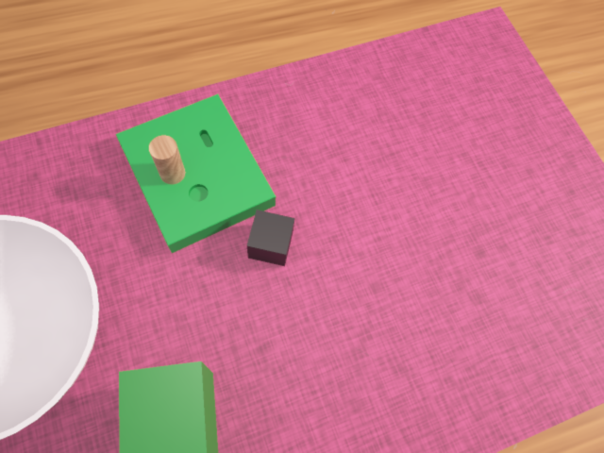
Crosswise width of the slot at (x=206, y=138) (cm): 0.6 cm
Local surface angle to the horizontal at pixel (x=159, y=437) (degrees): 0 degrees
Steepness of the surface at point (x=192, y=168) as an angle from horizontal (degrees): 0 degrees
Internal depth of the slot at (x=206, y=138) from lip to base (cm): 0.6 cm
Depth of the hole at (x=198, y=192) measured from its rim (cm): 0.4 cm
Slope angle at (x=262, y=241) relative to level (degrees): 0 degrees
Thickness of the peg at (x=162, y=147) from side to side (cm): 1.8 cm
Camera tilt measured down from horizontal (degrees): 68 degrees
